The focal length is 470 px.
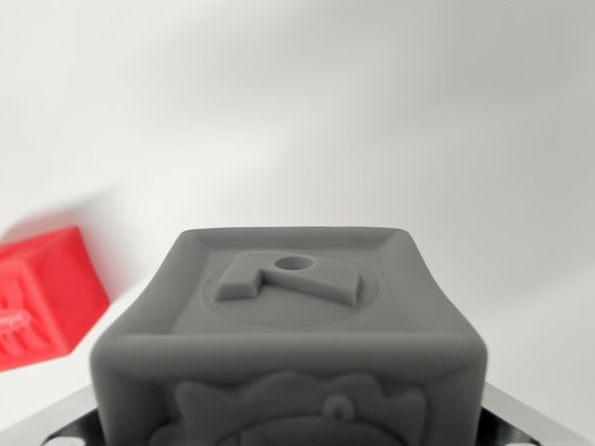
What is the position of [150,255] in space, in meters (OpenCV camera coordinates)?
(-0.091, 0.019, 0.277)

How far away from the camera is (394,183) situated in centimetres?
26.4

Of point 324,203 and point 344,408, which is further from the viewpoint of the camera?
point 324,203

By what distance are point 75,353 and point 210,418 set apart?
26.5 cm

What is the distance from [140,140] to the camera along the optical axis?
257 mm

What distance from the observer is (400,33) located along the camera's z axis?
242 mm

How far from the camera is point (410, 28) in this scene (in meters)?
0.241

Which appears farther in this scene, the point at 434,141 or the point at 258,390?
the point at 434,141

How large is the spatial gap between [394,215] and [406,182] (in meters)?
0.020

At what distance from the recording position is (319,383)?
0.069m

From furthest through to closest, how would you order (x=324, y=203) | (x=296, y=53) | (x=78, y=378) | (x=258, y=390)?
(x=78, y=378) → (x=324, y=203) → (x=296, y=53) → (x=258, y=390)

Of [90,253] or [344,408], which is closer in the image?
[344,408]

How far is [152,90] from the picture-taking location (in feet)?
0.819

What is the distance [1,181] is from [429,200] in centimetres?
24.0

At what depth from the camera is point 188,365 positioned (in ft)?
0.225

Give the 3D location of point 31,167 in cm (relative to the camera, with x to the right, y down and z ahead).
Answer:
(-15.1, -3.1, 26.2)

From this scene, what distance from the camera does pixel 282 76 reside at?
24.8 centimetres

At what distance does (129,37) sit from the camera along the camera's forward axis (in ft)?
0.794

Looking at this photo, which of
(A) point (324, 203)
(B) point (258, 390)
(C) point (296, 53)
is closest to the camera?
(B) point (258, 390)

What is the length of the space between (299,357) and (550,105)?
0.240 meters

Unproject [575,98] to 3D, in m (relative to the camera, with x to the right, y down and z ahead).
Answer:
(0.143, -0.067, 0.251)

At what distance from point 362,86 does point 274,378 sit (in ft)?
0.678

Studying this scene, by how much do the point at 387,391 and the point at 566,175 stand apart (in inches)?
9.41
